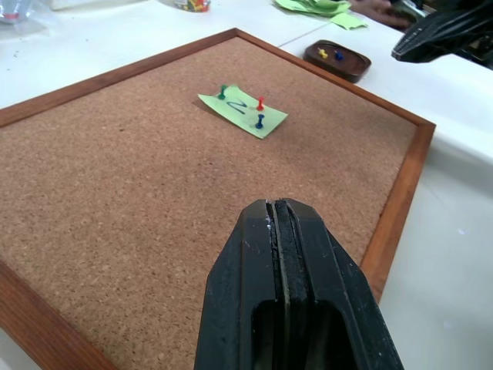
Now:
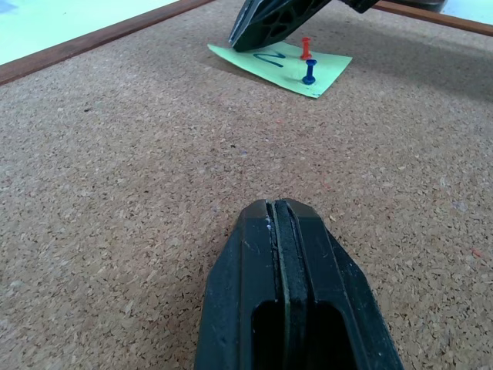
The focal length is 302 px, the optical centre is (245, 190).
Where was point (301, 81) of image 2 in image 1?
[254, 126]
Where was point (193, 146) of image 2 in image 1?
[188, 161]
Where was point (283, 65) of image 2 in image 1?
[244, 113]
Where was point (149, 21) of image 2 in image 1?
[155, 64]
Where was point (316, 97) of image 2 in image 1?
[262, 138]
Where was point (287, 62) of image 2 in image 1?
[248, 111]
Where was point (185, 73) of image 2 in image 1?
[182, 111]
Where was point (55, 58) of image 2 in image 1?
[93, 87]
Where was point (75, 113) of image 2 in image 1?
[114, 131]
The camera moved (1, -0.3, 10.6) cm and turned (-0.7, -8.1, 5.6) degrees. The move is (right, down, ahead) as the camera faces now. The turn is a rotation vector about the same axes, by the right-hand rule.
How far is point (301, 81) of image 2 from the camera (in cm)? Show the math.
In image 1: (254, 126)
Lens distortion: small
Corrected for the turn = (254, 126) rotated by (0.7, 8.1, -5.6) degrees = (291, 119)
Shift in y = 119 - 81 = 38 px
Pixels from centre = 119 - 190 = -71 px
Depth = (focal length × move down - pixels from centre × move ahead) / shift = (302 × (-0.3) - (-71) × 10.6) / 38 = (-90.6 - (-752.6)) / 38 = 662 / 38 = 17.4 cm
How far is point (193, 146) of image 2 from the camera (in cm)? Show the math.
In image 1: (188, 161)
Lens distortion: small
Corrected for the turn = (188, 161) rotated by (0.7, 8.1, -5.6) degrees = (229, 161)
Shift in x = 229 - 193 = 36 px
Pixels from centre = 229 - 245 = -16 px
Depth = (focal length × move right - pixels from centre × move ahead) / shift = (302 × 1 - (-16) × 10.6) / 36 = (302 - (-169.6)) / 36 = 471.6 / 36 = 13.1 cm
